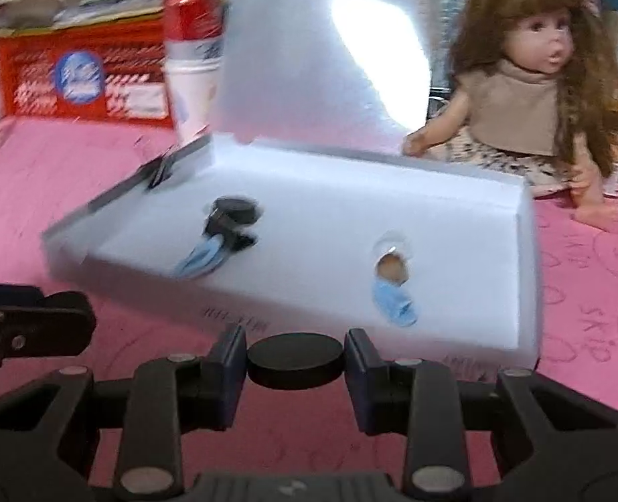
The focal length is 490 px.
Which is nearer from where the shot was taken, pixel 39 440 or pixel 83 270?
pixel 39 440

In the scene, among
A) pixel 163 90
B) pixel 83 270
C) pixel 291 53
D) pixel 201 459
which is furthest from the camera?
pixel 163 90

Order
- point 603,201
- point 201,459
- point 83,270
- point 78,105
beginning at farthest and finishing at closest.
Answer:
point 78,105 → point 603,201 → point 83,270 → point 201,459

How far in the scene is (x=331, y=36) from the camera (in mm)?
493

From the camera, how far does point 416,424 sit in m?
0.073

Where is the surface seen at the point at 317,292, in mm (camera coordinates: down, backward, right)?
(26, -311, 5)

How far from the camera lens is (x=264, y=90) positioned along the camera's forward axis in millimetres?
513

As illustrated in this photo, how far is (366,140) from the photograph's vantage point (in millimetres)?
497

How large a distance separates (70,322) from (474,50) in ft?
1.337

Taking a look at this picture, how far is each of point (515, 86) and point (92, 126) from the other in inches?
21.14

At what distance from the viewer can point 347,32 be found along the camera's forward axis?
489mm

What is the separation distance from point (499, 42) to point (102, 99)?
0.524 m

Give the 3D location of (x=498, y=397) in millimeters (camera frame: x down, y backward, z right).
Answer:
(28, -86, 35)

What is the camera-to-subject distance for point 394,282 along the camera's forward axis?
1.024 ft

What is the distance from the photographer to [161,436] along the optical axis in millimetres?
68

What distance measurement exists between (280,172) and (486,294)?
23.5cm

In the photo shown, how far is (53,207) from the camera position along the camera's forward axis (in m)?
0.412

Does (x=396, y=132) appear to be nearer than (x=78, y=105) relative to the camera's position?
Yes

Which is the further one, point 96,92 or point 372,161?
point 96,92

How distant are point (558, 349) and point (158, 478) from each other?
0.879 ft

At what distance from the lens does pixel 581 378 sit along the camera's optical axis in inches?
9.60

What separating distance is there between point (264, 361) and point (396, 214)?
29.1 cm

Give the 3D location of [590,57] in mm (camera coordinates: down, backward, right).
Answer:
(-173, -384, 263)
